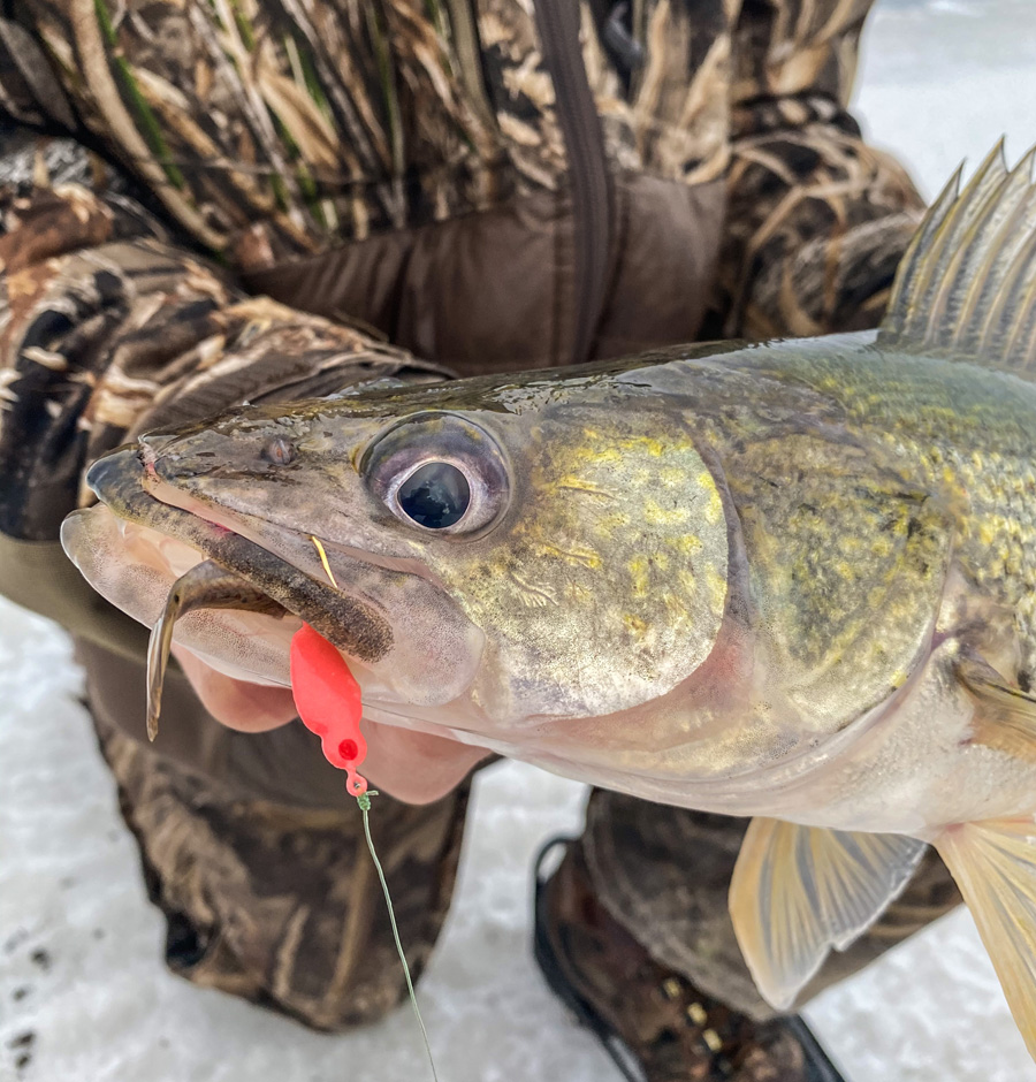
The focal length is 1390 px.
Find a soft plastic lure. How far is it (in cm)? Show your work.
Position in the image: (328, 702)
Edge pixels: (303, 624), (360, 794)
Apparent size = sqrt((360 - 303)^2 + (794 - 624)^2) = 179 px
Actual size: about 3.0 cm
Depth = focal length * actual size / apparent size = 1390 * 3.0 / 179 = 23.3 cm
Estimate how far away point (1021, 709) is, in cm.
25.9
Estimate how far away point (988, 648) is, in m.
0.272
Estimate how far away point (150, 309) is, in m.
0.337
